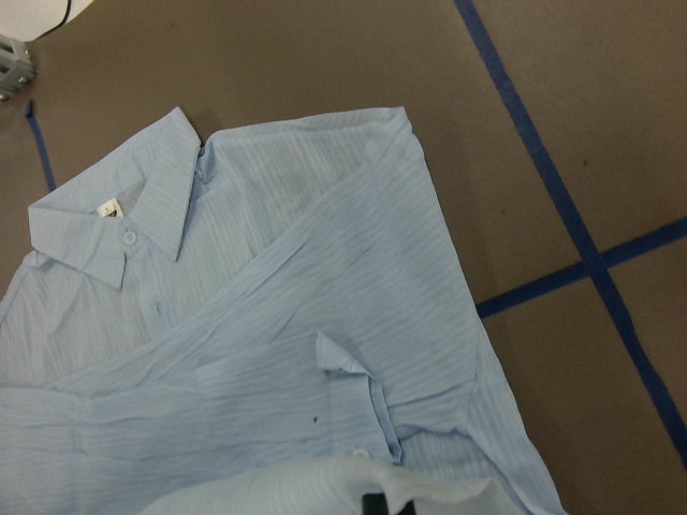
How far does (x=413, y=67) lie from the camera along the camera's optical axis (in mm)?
344

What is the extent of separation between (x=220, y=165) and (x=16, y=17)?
1.031 feet

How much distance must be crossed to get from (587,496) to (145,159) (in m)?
0.412

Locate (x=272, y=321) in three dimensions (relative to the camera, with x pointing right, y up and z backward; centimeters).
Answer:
(-5.5, -5.0, -37.6)

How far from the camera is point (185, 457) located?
39.8 centimetres

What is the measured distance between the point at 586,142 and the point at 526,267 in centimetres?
8.3

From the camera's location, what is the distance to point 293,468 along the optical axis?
0.675 feet

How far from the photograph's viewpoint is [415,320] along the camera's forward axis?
33.0 cm

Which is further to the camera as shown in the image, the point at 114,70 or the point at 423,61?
the point at 114,70

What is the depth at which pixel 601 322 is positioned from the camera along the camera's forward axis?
0.292 m

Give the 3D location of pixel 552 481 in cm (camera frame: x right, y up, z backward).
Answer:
(12.1, -13.1, -28.9)

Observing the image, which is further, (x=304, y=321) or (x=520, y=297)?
(x=304, y=321)

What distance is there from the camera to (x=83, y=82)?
469 millimetres

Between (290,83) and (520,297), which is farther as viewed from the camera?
(290,83)

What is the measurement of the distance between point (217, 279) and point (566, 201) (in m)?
0.261

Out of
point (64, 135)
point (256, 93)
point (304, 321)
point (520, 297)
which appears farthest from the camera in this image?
point (64, 135)

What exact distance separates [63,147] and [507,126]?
40.6 centimetres

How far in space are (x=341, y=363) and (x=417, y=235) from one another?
10.4 cm

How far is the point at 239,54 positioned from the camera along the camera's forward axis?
1.320 ft

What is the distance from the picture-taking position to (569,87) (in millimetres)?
305

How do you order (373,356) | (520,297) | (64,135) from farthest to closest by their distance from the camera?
(64,135), (373,356), (520,297)

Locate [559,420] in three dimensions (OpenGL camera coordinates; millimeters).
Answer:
(129, -99, -298)

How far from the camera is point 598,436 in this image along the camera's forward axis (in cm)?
29.0
